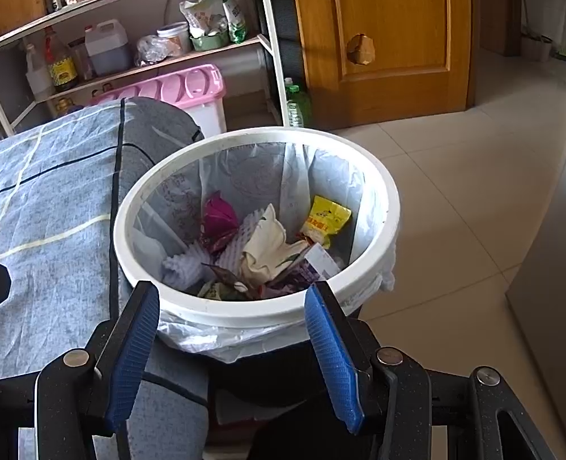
1. From the camera's point of view, is the yellow packet at pixel <324, 220> more than 540mm away?
No.
2. Tell me the distance from the viewpoint to the round plastic bin at pixel <367, 168>. (in millimetres) Leave out the unit.
313
3. Compute the depth of point <122, 145> in camera coordinates. (in millimetres) Leave out the unit.
400
4. I'd like the distance from the camera to point <467, 183>. (in millimetres) Leave out the unit.
1058
5. what's the gap in depth from point <358, 421> to point <222, 34>
(in millimetres) Leave out the unit.
1094
6. Measure how much further back point <474, 209> is relative to point <73, 181>. (in millimetres) Leave out the unit.
627
